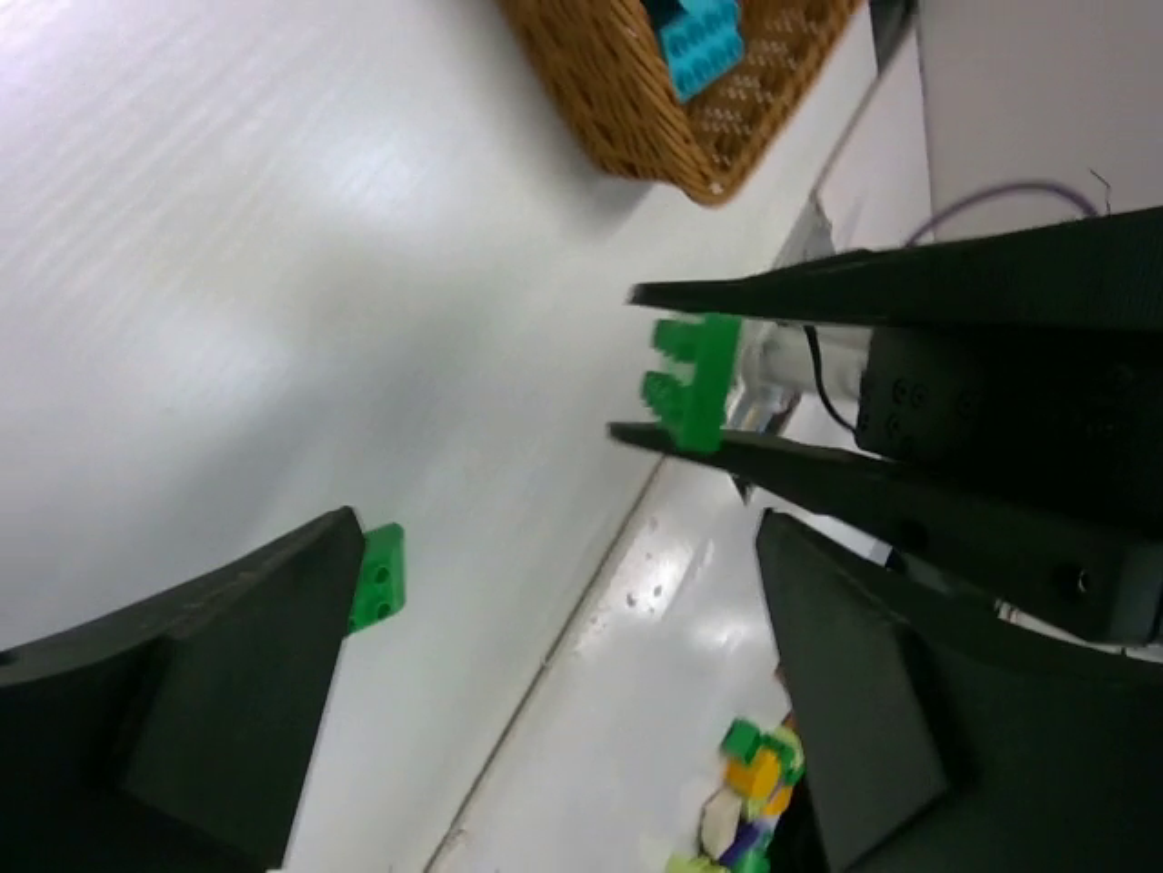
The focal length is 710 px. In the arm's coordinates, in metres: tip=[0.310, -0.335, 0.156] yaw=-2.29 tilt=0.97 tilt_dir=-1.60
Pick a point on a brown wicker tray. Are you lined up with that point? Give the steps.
Brown wicker tray: pixel (591, 50)
Going straight down, the gripper lands at: (242, 404)
Offset right in the picture ≈ 0.138 m
Offset up in the picture ≈ 0.122 m
Picture right, in the arm's axes = (cos(yaw), sin(yaw)) = (cos(-2.29), sin(-2.29)) = (-0.659, -0.752)
Picture up, in the arm's axes = (-sin(yaw), cos(yaw)) = (0.752, -0.659)
Move = offset right · picture right + offset up · picture up = 0.138 · (-0.659, -0.752) + 0.122 · (0.752, -0.659) = (0.001, -0.184) m
Goal = tip + move = (0.310, -0.335) + (0.001, -0.184) = (0.311, -0.519) m
Distance to move = √(0.001² + (-0.184)²) = 0.184 m
Lined up (within 0.02 m)? 0.184 ≥ 0.02, so no
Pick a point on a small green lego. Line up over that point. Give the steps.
Small green lego: pixel (377, 601)
Going straight down, the gripper lands at: (242, 404)
Offset right in the picture ≈ 0.033 m
Offset up in the picture ≈ -0.085 m
Picture right, in the arm's axes = (cos(yaw), sin(yaw)) = (cos(-2.29), sin(-2.29)) = (-0.659, -0.752)
Picture up, in the arm's axes = (-sin(yaw), cos(yaw)) = (0.752, -0.659)
Move = offset right · picture right + offset up · picture up = 0.033 · (-0.659, -0.752) + (-0.085) · (0.752, -0.659) = (-0.086, 0.031) m
Goal = tip + move = (0.310, -0.335) + (-0.086, 0.031) = (0.224, -0.304) m
Distance to move = √((-0.086)² + 0.031²) = 0.091 m
Lined up to begin with (within 0.02 m)? 0.091 ≥ 0.02, so no
